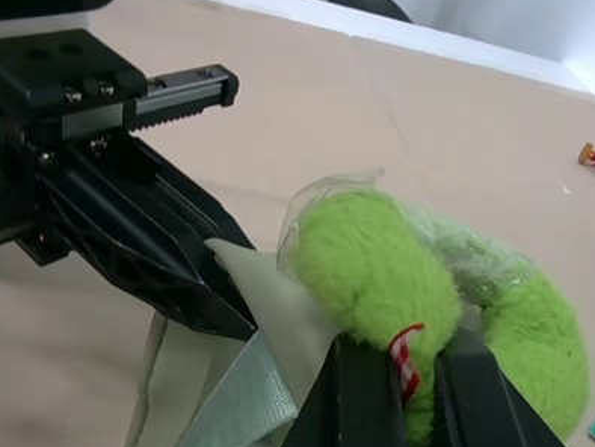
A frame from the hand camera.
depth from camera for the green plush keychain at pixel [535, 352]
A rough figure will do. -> The green plush keychain at pixel [535, 352] sits about 95mm away.
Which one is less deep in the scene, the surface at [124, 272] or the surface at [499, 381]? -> Looks like the surface at [499, 381].
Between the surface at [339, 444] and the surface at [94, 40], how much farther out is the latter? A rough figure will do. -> The gap is 108mm.
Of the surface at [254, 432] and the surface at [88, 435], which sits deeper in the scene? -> Probably the surface at [88, 435].
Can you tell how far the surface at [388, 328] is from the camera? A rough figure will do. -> Depth: 78mm.
